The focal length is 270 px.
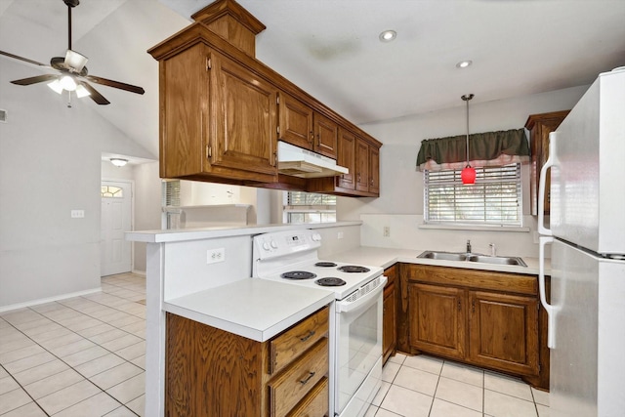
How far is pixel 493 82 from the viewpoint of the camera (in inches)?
97.0

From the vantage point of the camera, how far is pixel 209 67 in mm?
1438

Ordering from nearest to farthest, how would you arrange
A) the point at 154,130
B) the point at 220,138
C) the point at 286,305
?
the point at 286,305
the point at 220,138
the point at 154,130

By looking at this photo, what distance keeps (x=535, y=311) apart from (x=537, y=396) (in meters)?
0.61

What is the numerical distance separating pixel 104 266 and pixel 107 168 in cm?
200

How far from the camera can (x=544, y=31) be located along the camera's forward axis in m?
1.77

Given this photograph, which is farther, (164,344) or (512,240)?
(512,240)

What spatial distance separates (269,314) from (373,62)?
6.56 ft

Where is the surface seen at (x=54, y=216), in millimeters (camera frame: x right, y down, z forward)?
(-3807, 115, 4035)

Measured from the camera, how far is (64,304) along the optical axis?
3949 millimetres

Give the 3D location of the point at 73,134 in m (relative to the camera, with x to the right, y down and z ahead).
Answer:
(-3.69, -1.15, 4.23)

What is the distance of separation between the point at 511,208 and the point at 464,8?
201 centimetres

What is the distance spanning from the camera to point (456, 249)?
2.97m

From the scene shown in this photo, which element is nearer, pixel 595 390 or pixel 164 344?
pixel 595 390

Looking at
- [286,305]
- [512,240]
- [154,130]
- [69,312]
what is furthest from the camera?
[154,130]

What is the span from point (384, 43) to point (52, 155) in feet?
15.8

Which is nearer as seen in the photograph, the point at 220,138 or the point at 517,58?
the point at 220,138

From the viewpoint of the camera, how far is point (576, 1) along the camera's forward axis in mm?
1524

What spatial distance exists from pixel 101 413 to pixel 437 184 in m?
3.53

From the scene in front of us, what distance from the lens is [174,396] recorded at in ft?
4.29

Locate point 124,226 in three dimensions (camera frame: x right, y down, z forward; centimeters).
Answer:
(-406, 38, 591)

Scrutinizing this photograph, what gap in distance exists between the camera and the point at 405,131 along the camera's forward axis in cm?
330

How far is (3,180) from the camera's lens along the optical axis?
11.8ft
